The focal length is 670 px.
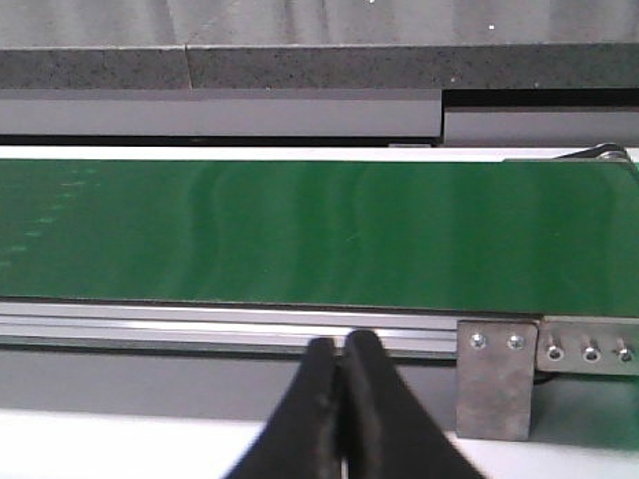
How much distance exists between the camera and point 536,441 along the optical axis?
1.033 feet

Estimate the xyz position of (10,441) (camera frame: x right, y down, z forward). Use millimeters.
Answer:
(-152, 99, 346)

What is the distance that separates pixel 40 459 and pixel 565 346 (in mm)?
249

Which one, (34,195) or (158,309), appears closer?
(158,309)

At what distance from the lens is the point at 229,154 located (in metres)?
0.61

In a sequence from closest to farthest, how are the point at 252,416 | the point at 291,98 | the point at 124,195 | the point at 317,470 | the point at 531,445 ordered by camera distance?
1. the point at 317,470
2. the point at 531,445
3. the point at 252,416
4. the point at 124,195
5. the point at 291,98

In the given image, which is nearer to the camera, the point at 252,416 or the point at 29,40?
the point at 252,416

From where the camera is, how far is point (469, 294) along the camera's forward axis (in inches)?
11.75

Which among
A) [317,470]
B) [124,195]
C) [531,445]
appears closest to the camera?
[317,470]

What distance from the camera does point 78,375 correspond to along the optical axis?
1.253 ft

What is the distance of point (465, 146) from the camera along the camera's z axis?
0.58 metres

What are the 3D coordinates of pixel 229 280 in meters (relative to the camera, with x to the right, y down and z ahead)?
(-0.043, 0.019, 0.323)

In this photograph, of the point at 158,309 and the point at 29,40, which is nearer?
the point at 158,309

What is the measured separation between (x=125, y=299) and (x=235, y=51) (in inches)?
11.95

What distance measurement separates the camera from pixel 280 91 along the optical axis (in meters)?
0.58

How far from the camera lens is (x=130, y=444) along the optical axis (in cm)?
33.9

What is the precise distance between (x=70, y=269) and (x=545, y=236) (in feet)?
0.78

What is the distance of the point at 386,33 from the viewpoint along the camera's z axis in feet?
1.85

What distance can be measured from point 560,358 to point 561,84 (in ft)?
1.02

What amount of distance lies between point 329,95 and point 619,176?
0.27 m

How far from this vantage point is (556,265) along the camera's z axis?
1.023 feet

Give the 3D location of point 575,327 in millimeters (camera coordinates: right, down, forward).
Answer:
(106, 36, 277)
